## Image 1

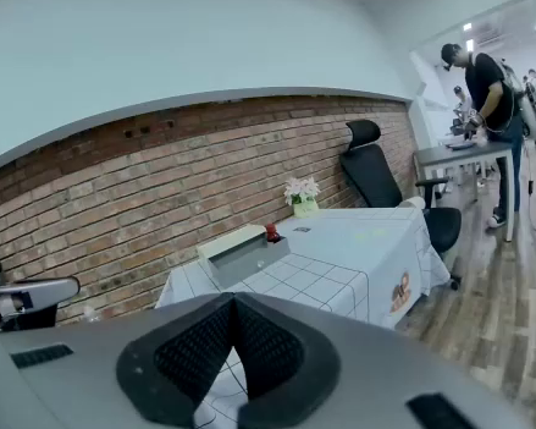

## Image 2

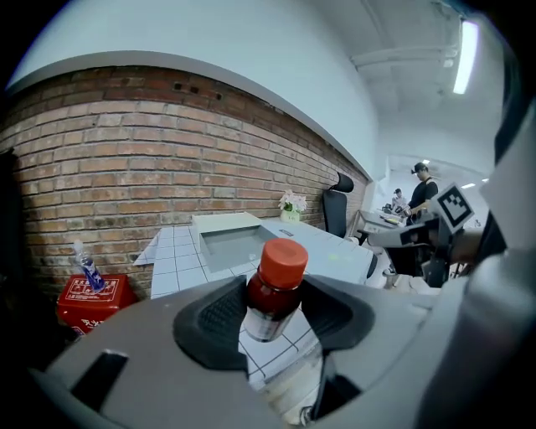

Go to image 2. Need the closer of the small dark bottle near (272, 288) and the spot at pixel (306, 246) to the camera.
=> The small dark bottle near (272, 288).
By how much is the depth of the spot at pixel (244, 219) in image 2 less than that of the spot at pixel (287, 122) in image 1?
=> 0.532 metres.
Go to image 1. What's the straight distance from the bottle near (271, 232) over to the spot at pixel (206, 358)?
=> 0.514 metres.
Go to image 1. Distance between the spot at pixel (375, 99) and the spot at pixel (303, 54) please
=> 1.162 metres.
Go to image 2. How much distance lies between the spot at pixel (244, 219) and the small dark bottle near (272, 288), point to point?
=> 0.456 metres.
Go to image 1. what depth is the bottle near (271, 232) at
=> 0.589 metres.
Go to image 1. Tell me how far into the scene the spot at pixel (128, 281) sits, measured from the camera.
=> 0.630 metres.
